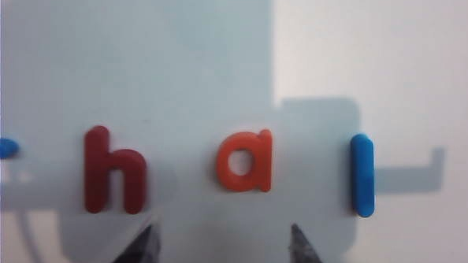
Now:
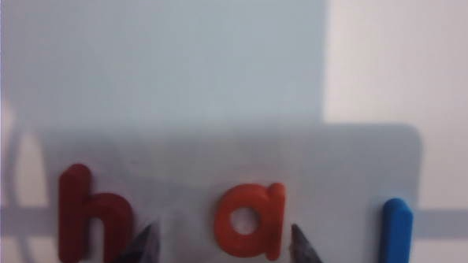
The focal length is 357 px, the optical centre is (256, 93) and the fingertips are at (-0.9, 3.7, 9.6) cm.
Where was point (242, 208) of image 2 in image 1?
[239, 150]
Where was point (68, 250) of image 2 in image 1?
[92, 200]
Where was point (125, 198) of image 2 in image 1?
[139, 152]
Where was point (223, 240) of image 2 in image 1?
[224, 179]
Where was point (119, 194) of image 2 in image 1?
[134, 149]
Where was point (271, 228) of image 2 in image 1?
[263, 165]
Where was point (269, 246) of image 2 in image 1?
[262, 181]
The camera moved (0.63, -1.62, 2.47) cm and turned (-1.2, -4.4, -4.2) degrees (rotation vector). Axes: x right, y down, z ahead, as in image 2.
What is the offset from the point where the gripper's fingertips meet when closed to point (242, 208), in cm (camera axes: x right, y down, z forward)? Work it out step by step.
In image 1: (239, 150)
Lens distortion: small
With the camera's turn undone = (239, 150) rotated by (1.2, 4.4, 4.2) degrees = (263, 142)
Shift in y = 142 − 208 = -66 px
Pixels from centre = 142 − 93 = 49 px
Depth = (focal length × move down − pixels from centre × move ahead) ÷ shift = (357 × (-1.62) − 49 × 2.47) ÷ (-66) = (-578.34 − 121.03) ÷ (-66) = -699.37 ÷ (-66) = 10.6 cm
Right of the camera = (x − centre x) × depth ÷ focal length = (242 − 256) × 10.6 ÷ 357 = -0.4 cm
Down from the camera = (y − centre y) × depth ÷ focal length = (208 − 93) × 10.6 ÷ 357 = 3.4 cm
From the fingertips = (right, down, depth) − fingertips = (-0.4, 3.4, 10.6) − (-0.9, 3.7, 9.6) = (0.5, -0.3, 1.0) cm
If I closed now, would that point be between the fingertips? maybe
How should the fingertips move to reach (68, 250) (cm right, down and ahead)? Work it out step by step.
In image 1: (92, 200)
Lens distortion: small
With the camera's turn undone = (92, 200) rotated by (1.2, 4.4, 4.2) degrees = (118, 178)
Shift in y = 178 − 250 = -72 px
Pixels from centre = 178 − 93 = 85 px
Depth = (focal length × move down − pixels from centre × move ahead) ÷ shift = (357 × (-1.62) − 85 × 2.47) ÷ (-72) = (-578.34 − 209.95) ÷ (-72) = -788.29 ÷ (-72) = 10.9 cm
Right of the camera = (x − centre x) × depth ÷ focal length = (68 − 256) × 10.9 ÷ 357 = -5.7 cm
Down from the camera = (y − centre y) × depth ÷ focal length = (250 − 93) × 10.9 ÷ 357 = 4.8 cm
From the fingertips = (right, down, depth) − fingertips = (-5.7, 4.8, 10.9) − (-0.9, 3.7, 9.6) = (-4.8, 1.1, 1.3) cm
If I closed now, would that point be between the fingertips? maybe
